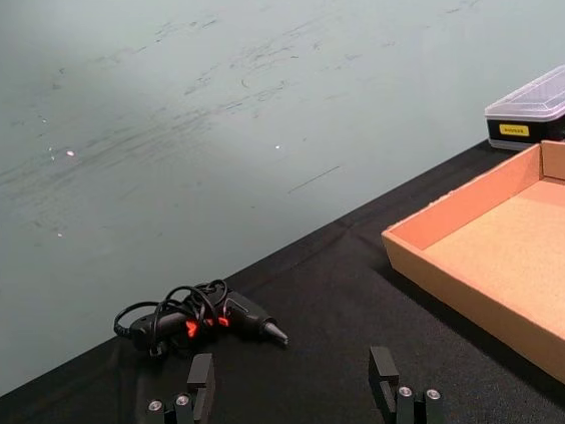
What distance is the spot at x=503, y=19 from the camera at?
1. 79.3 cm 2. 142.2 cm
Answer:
1. 79.3 cm
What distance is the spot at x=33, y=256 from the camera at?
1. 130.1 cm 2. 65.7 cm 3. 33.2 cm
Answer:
2. 65.7 cm
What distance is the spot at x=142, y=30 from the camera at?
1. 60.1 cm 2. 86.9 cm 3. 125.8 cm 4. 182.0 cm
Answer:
1. 60.1 cm
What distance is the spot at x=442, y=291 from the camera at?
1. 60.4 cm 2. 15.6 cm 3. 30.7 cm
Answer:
3. 30.7 cm
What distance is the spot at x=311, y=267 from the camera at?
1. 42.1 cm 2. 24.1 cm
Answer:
1. 42.1 cm
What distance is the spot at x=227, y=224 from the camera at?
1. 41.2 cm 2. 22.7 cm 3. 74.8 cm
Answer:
3. 74.8 cm
